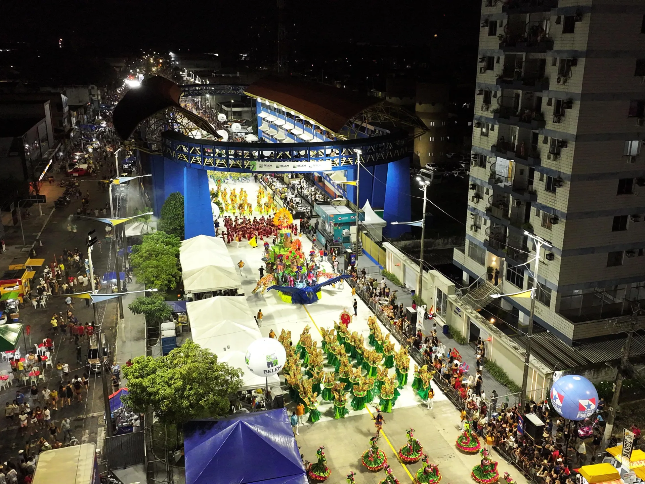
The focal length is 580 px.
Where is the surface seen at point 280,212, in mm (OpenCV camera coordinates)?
(-3037, -2129, 41788)

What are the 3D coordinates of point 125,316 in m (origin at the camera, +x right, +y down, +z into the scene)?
(-10.50, 3.97, 31.02)

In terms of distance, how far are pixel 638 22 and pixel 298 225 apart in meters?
25.7

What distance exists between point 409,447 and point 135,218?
25910mm

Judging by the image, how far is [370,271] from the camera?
1433 inches

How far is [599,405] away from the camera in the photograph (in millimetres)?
21313

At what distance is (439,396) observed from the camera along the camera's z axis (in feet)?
76.0

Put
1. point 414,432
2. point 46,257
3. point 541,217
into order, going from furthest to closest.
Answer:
point 46,257 > point 541,217 > point 414,432

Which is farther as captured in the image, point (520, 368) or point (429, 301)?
point (429, 301)

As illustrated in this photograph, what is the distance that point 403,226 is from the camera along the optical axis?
42.2m

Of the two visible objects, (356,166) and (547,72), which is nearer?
(547,72)

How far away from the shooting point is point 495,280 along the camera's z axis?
29.1m

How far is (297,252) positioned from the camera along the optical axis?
33.5 metres

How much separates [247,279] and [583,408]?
71.1ft

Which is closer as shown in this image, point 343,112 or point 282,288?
point 282,288

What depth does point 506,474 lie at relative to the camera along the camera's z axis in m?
18.5

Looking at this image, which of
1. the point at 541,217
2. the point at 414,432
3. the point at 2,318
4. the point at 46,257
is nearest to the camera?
the point at 414,432

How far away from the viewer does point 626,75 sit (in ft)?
75.1

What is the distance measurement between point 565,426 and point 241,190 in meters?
35.4

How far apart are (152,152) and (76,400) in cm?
2622

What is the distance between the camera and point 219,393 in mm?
18520

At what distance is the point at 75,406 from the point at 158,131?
3270cm

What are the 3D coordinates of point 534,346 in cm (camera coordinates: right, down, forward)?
(906, 446, 2438)
